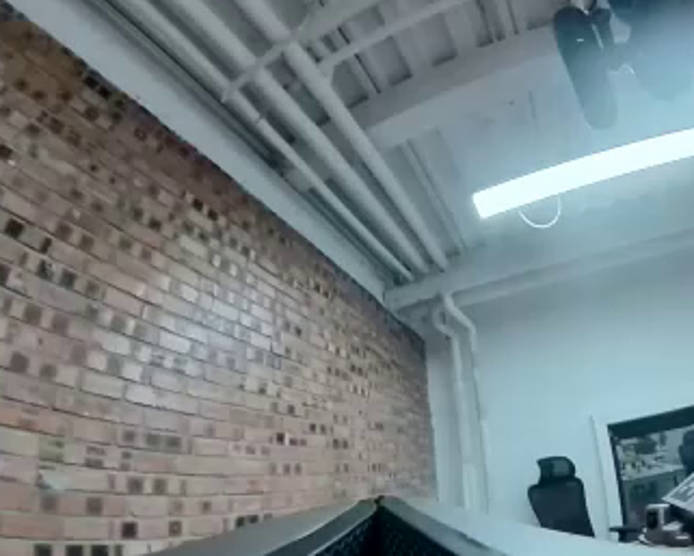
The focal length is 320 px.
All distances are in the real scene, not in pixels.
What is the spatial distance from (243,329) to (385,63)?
1.475 metres

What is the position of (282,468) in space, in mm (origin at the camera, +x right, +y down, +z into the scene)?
(-269, 732, 1137)

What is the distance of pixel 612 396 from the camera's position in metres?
1.858

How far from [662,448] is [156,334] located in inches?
123.04

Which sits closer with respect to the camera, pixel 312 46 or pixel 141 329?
pixel 141 329

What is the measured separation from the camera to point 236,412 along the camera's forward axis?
107.9cm

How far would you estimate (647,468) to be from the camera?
1.537 meters

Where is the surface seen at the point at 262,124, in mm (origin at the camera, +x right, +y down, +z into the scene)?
(-366, -662, 1364)

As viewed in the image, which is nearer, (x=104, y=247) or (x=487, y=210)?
(x=104, y=247)

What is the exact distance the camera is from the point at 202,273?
1.163m

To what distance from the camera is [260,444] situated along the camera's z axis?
1105 mm

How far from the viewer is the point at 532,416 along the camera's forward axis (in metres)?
2.110

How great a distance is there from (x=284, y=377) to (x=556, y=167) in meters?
1.536

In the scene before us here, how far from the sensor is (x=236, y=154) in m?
1.505

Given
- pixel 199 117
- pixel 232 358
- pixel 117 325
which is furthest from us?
pixel 199 117

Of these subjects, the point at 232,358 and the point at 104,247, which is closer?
the point at 104,247

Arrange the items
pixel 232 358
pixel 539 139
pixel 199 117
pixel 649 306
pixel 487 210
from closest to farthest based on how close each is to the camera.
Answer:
pixel 232 358, pixel 199 117, pixel 487 210, pixel 539 139, pixel 649 306

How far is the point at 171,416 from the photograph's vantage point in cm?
87.6

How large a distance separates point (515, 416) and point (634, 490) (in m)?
1.096

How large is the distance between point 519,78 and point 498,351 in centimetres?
202.4

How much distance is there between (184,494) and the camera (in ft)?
2.628

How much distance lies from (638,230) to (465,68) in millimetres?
1555

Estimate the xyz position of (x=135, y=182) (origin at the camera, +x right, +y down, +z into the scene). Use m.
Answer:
(-0.716, -0.334, 1.024)
